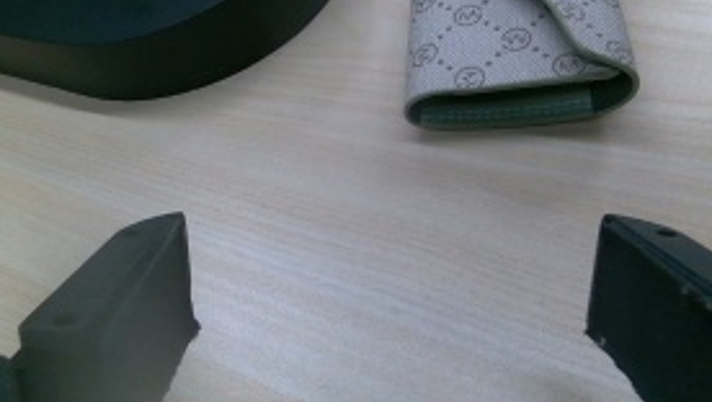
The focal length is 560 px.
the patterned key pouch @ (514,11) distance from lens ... 6.7 inches
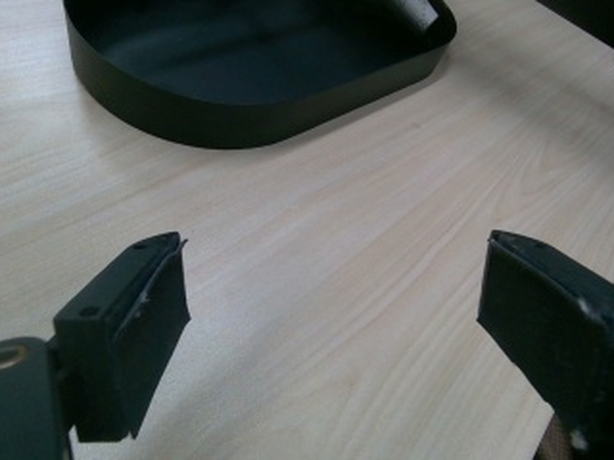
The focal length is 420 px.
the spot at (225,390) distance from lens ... 5.8 inches
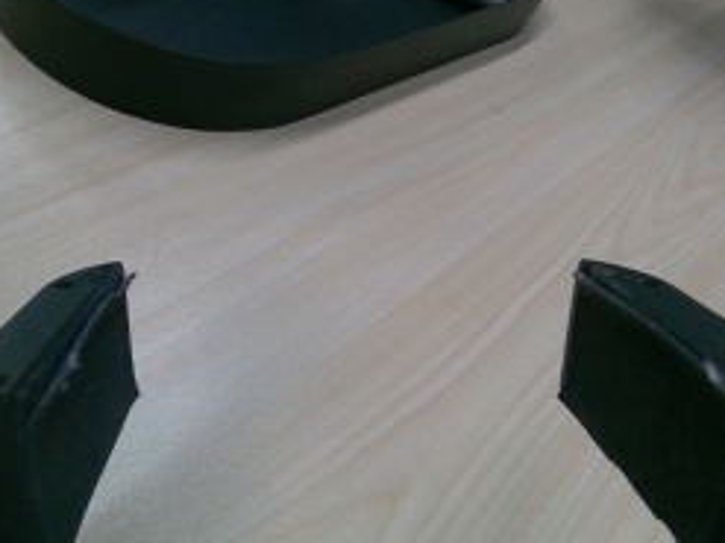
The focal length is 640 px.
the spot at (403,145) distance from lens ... 9.7 inches
